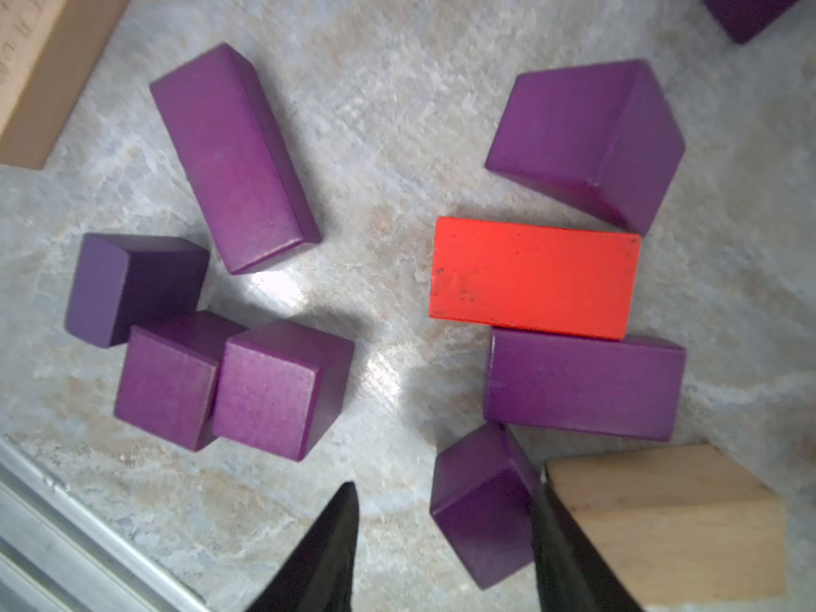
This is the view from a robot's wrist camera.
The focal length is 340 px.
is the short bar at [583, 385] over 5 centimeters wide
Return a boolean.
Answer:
false
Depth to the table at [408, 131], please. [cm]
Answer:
Its depth is about 11.3 centimeters.
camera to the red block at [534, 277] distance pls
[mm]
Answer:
About 102 millimeters.
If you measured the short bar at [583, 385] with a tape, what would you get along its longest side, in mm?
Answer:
Somewhere around 59 millimeters.
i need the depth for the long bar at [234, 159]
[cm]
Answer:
That's 10.3 centimeters.
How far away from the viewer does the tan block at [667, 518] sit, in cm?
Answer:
About 9.8 centimeters from the camera.
